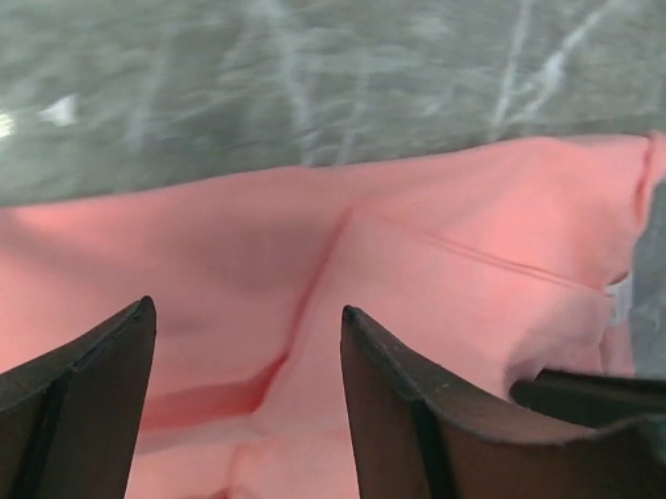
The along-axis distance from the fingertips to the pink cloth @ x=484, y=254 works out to 0.086 metres.
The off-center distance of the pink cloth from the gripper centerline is 0.115 metres to the right.
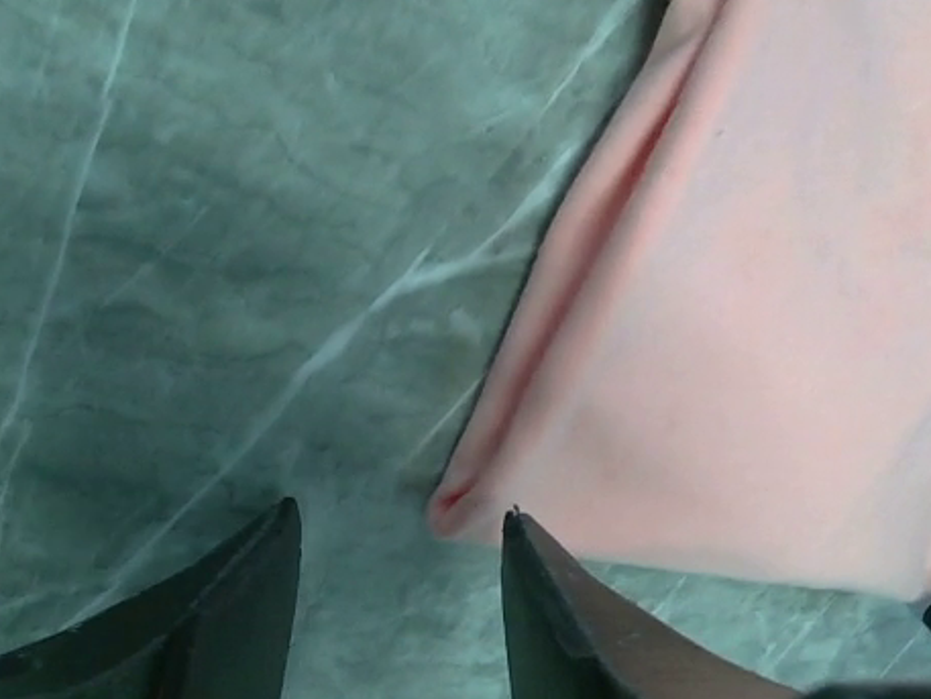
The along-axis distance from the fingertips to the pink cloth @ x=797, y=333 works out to 0.060 metres.
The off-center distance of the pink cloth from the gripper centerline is 0.094 metres to the right.
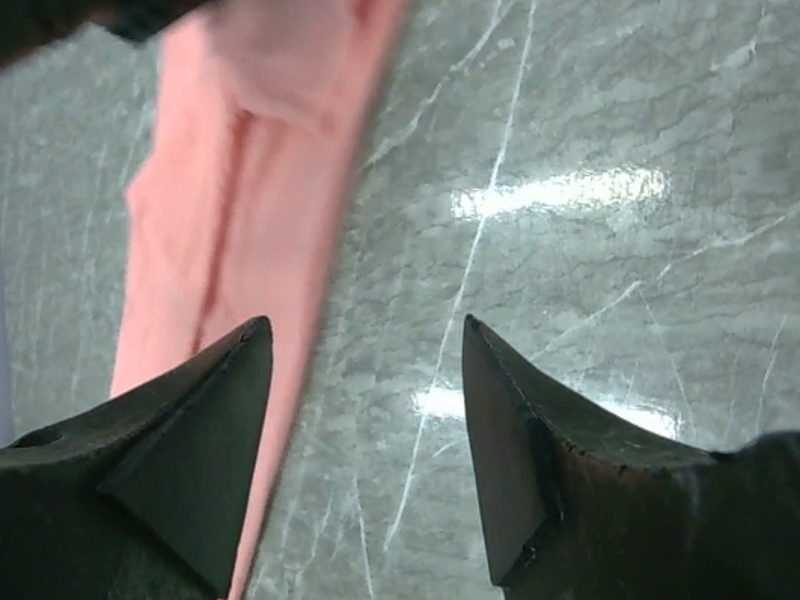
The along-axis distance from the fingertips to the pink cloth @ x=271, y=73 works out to 0.266 metres.
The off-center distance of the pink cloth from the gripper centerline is 0.073 metres to the left.
